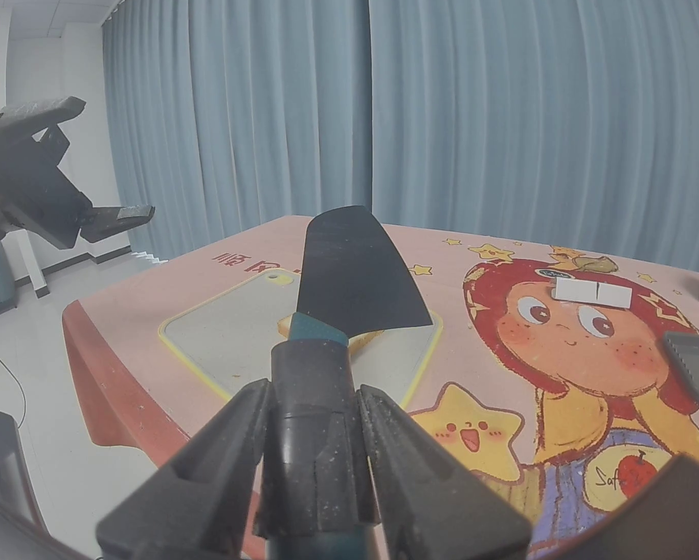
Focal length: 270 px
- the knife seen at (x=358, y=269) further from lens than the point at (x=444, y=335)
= No.
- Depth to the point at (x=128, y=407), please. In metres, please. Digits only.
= 0.159
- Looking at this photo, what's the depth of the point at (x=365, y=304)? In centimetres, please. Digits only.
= 12.4
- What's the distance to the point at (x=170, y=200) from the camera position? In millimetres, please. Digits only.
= 1820
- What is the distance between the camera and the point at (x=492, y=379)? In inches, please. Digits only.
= 8.1
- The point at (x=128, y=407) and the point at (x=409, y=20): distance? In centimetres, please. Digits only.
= 132.3
